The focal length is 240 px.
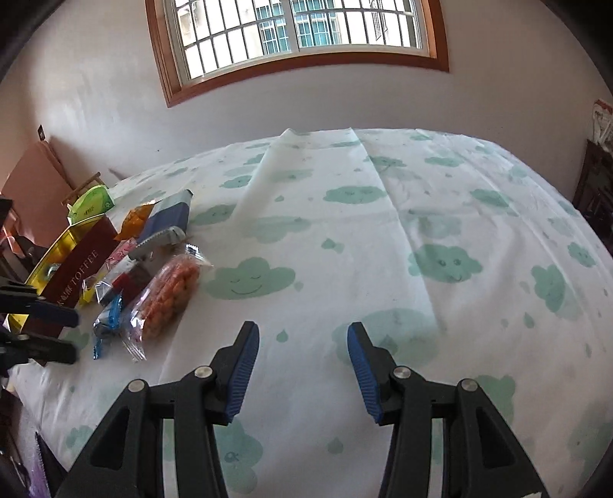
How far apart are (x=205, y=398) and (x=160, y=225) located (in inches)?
7.64

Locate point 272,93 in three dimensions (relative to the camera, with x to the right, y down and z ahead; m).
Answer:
(-0.145, -0.861, 0.947)

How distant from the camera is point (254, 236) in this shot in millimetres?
223

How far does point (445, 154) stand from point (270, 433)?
0.46 meters

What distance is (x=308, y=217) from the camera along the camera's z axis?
0.762ft

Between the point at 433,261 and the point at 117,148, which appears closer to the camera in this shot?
the point at 433,261

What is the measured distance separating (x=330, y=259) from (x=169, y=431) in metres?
0.17

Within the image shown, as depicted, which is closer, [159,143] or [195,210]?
[195,210]

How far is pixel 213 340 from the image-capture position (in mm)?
146

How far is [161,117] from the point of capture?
3.394 feet

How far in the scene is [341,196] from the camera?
254 mm

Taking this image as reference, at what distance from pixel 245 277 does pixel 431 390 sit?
6.02 inches

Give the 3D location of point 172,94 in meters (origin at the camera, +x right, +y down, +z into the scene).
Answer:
(-0.746, -0.988, 0.934)

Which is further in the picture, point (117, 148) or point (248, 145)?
point (117, 148)

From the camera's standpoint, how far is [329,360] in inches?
4.96

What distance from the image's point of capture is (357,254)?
0.604 ft

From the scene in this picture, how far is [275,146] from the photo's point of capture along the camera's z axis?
0.39 metres
